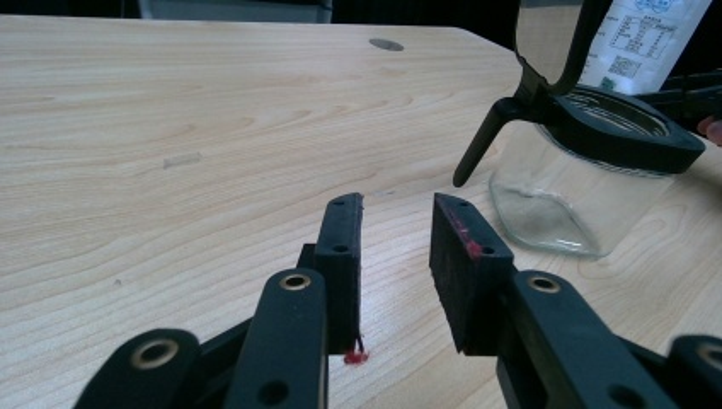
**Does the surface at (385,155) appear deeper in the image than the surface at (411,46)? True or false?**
false

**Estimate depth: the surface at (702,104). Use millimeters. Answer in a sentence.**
The camera is 304mm from the surface at (702,104).

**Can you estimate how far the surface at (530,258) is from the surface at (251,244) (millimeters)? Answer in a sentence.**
I'd say 159mm.

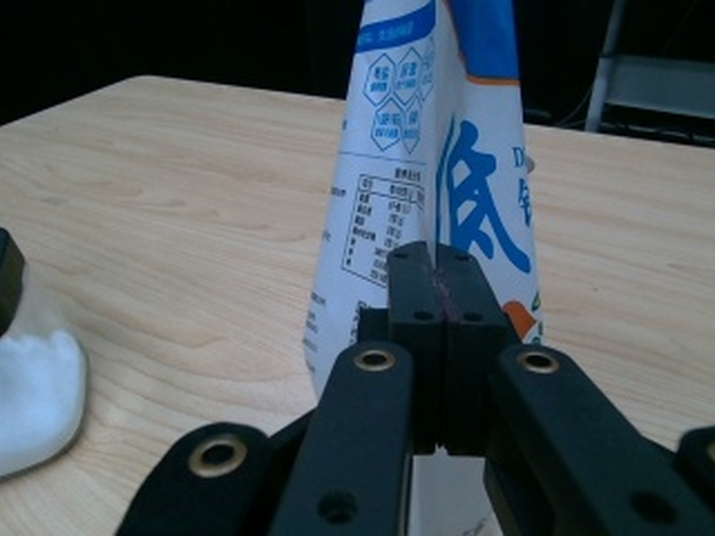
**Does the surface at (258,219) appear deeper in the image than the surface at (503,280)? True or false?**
true

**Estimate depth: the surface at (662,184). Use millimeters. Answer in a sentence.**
The camera is 335mm from the surface at (662,184).

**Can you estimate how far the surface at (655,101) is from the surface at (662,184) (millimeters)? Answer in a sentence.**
I'd say 1240mm.

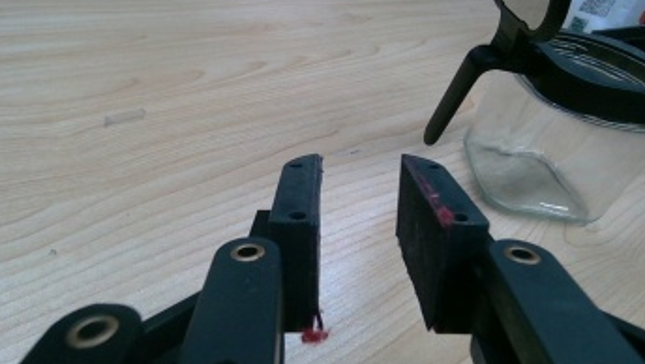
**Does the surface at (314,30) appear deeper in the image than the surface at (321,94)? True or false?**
true

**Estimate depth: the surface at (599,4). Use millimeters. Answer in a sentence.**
The camera is 349mm from the surface at (599,4).

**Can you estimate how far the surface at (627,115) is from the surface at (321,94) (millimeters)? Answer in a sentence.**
I'd say 173mm.

